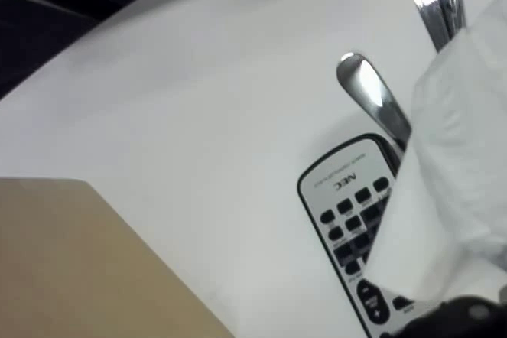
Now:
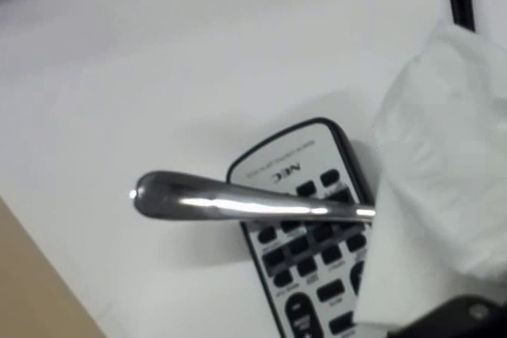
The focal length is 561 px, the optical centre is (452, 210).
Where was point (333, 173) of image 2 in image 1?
[383, 180]
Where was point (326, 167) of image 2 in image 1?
[377, 175]
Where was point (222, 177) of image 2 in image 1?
[293, 187]
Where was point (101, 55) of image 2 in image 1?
[175, 84]
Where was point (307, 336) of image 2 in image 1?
[377, 312]
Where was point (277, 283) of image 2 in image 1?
[348, 271]
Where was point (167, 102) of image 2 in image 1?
[236, 121]
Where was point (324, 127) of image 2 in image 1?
[373, 142]
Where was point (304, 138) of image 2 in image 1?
[357, 151]
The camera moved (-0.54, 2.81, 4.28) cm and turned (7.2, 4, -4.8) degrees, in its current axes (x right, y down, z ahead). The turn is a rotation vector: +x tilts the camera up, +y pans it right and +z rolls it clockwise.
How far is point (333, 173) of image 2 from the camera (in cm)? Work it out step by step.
Same point in image 1: (383, 180)
Lens distortion: small
Corrected for the turn = (383, 180) rotated by (-7.2, -4, 4.8) degrees = (343, 243)
Parallax in y = 243 − 173 = 70 px
Pixels from centre = 243 − 210 = 33 px
Depth = (focal length × move down − pixels from centre × move ahead) ÷ parallax = (561 × 2.81 − 33 × 4.28) ÷ 70 = (1576.41 − 141.24) ÷ 70 = 1435.17 ÷ 70 = 20.5 cm
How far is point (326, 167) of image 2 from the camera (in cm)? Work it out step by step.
Same point in image 1: (377, 175)
Lens distortion: small
Corrected for the turn = (377, 175) rotated by (-7.2, -4, 4.8) degrees = (337, 238)
Parallax in y = 238 − 167 = 71 px
Pixels from centre = 238 − 210 = 28 px
Depth = (focal length × move down − pixels from centre × move ahead) ÷ parallax = (561 × 2.81 − 28 × 4.28) ÷ 71 = (1576.41 − 119.84) ÷ 71 = 1456.57 ÷ 71 = 20.5 cm
